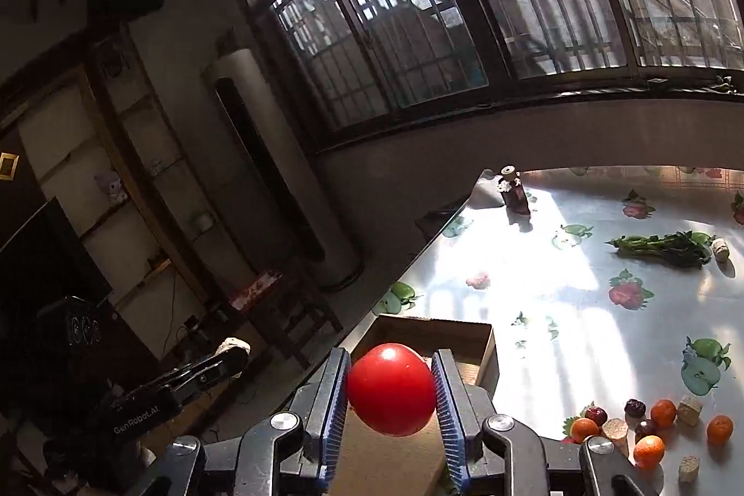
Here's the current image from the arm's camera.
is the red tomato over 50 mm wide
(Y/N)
N

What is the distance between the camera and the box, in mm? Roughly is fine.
approximately 500 mm

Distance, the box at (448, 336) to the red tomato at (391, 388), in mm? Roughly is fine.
approximately 413 mm

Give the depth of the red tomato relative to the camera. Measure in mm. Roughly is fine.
approximately 102 mm

